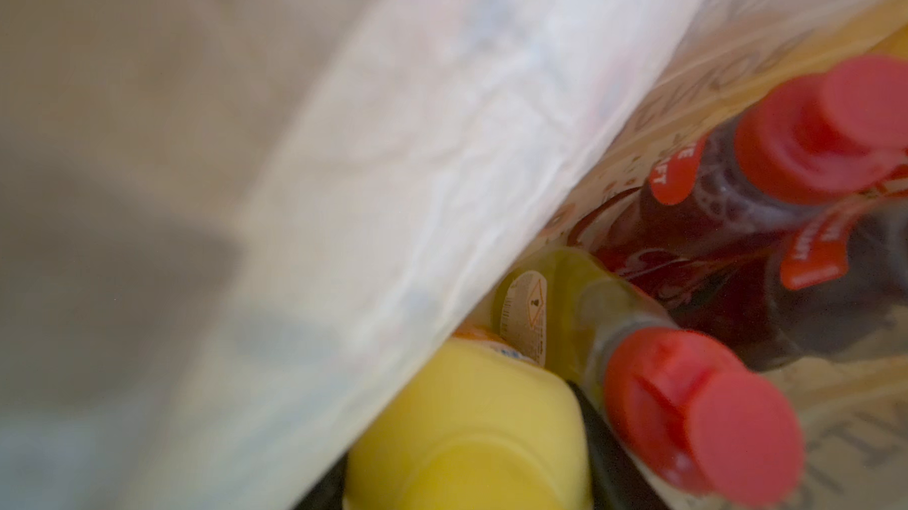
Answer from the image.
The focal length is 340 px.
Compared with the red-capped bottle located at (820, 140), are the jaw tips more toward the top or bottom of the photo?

The jaw tips are nearer the bottom of the photo than the red-capped bottle located at (820, 140).

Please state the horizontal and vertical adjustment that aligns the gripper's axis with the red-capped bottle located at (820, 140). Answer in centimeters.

The gripper should go 9 centimeters right and 7 centimeters up.

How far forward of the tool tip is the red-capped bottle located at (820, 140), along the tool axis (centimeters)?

Estimated 2 centimeters.

